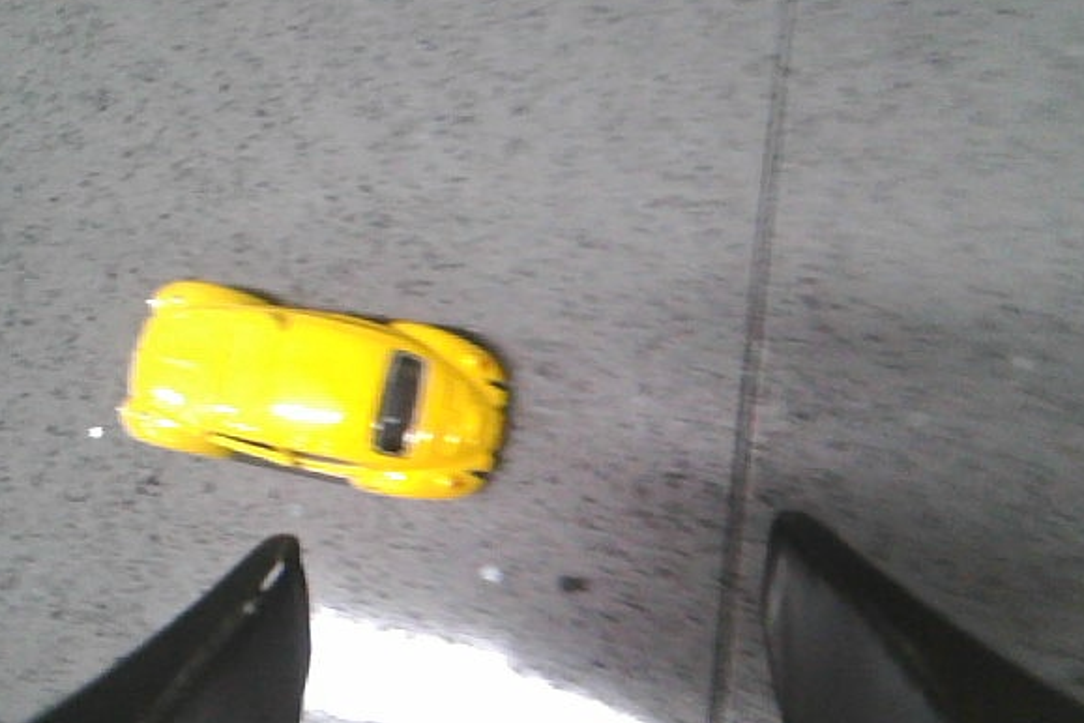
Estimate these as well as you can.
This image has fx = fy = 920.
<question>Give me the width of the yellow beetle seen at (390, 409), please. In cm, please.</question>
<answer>4.2 cm.</answer>
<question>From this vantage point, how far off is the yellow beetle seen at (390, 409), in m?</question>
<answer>0.233 m.</answer>
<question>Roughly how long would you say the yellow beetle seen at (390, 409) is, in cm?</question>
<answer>10.3 cm.</answer>
